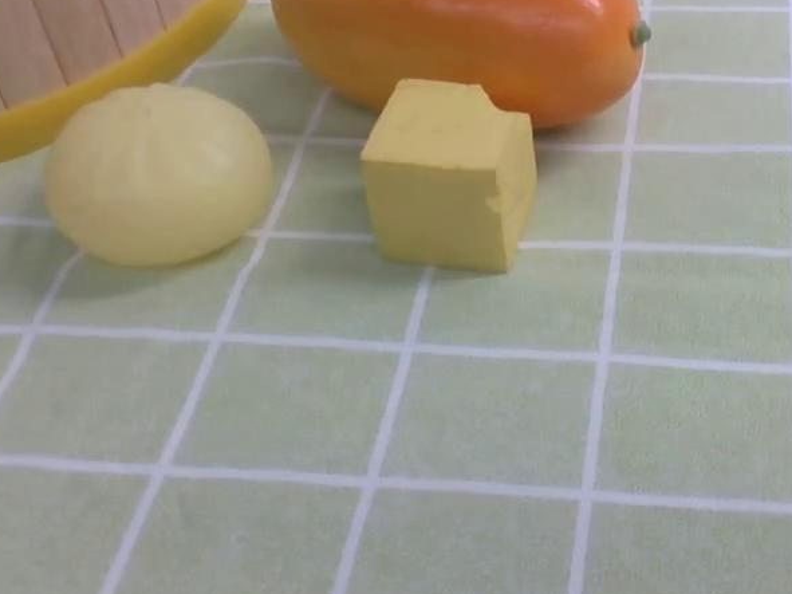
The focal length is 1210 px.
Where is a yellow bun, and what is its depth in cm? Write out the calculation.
Location: (160, 152)
Endpoints: (44, 175), (271, 175)
Size in the image = 271 - 44 = 227 px
True size ≈ 5.6 cm
Distance from the camera = focal length * true size / size in the image = 1210 * 5.6 / 227 = 29.9 cm
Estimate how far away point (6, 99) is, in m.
0.353
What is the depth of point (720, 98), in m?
0.353
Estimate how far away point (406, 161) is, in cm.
29.6
